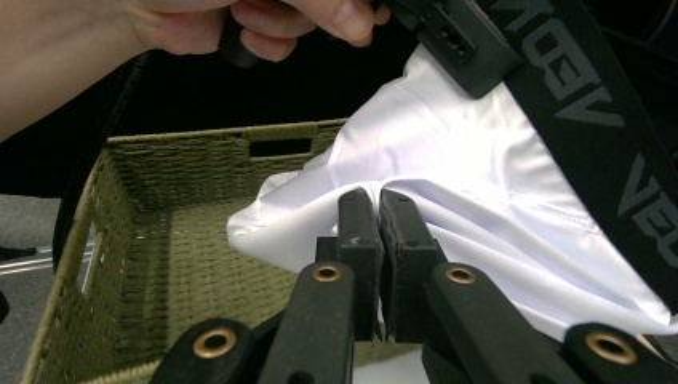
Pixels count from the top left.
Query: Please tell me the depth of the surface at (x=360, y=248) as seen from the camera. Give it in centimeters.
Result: The surface at (x=360, y=248) sits 8 centimetres from the camera.
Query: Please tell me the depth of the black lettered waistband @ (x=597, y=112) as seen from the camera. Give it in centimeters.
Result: The black lettered waistband @ (x=597, y=112) sits 13 centimetres from the camera.
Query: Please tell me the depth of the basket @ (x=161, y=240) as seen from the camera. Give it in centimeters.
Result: The basket @ (x=161, y=240) sits 41 centimetres from the camera.
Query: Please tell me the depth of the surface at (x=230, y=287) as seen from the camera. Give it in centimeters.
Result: The surface at (x=230, y=287) sits 38 centimetres from the camera.
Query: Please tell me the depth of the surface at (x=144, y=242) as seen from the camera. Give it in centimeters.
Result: The surface at (x=144, y=242) sits 41 centimetres from the camera.
